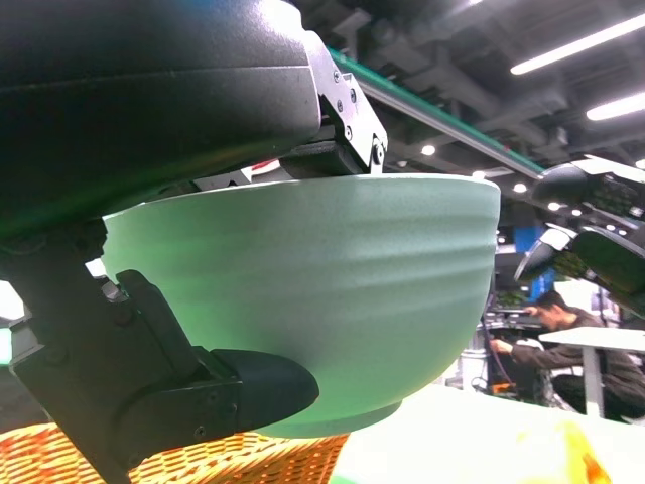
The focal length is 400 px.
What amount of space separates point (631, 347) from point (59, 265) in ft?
6.451

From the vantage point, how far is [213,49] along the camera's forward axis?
64 millimetres

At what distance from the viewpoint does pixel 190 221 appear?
0.103 metres

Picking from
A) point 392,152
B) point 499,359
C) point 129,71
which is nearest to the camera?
point 129,71

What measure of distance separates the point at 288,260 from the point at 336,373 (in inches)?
1.49

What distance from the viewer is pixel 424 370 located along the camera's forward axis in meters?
0.130

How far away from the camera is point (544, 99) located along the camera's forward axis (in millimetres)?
4223

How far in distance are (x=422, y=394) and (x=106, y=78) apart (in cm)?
75.6

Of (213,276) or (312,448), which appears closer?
(213,276)

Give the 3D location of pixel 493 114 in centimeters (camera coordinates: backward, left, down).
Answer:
(-457.3, -190.7, -149.3)

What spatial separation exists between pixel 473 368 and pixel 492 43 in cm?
282.0

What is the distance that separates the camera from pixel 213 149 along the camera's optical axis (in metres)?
0.065

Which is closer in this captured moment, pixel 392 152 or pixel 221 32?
pixel 221 32

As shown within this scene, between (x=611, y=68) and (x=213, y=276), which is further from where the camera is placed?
(x=611, y=68)

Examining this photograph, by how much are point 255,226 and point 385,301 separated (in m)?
0.042

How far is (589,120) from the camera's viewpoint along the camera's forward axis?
14.835ft

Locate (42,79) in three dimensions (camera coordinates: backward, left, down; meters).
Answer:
(-0.051, 0.037, -0.021)

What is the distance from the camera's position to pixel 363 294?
110 mm

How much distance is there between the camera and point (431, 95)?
432.3cm

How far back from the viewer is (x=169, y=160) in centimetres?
6.2

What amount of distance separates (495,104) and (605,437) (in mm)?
4533

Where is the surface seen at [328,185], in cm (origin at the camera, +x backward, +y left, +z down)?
(-9.8, 0.0, -1.4)

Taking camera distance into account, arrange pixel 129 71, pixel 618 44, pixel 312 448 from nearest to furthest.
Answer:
pixel 129 71 → pixel 312 448 → pixel 618 44
